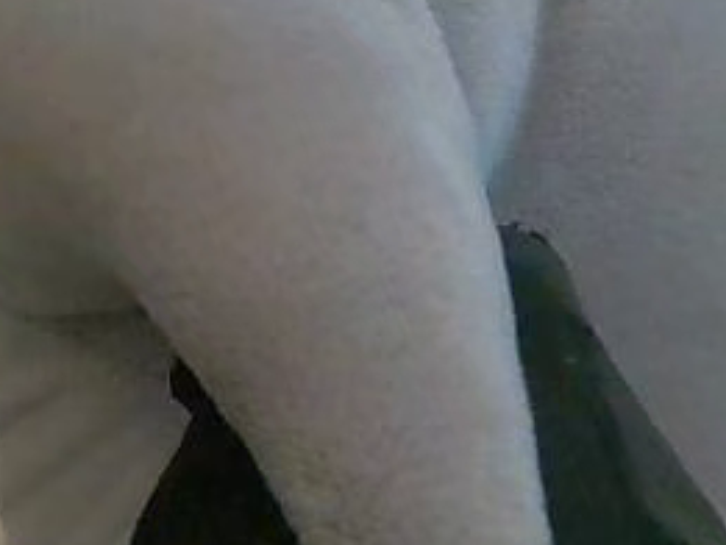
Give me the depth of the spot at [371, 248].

The depth is 65 mm.

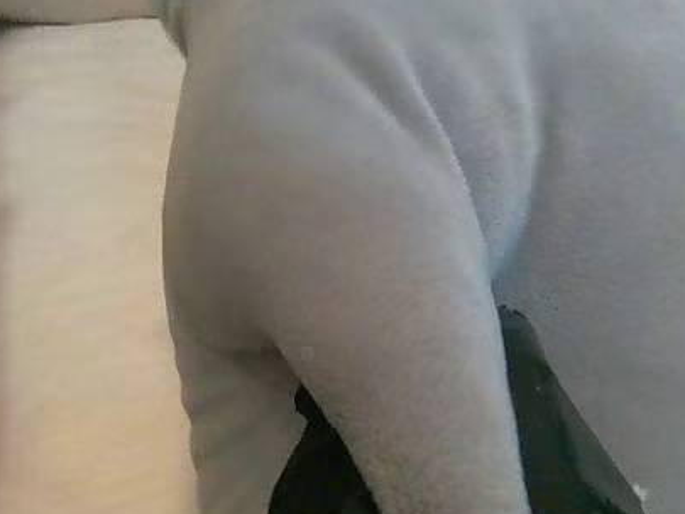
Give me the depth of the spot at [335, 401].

The depth is 66 mm.

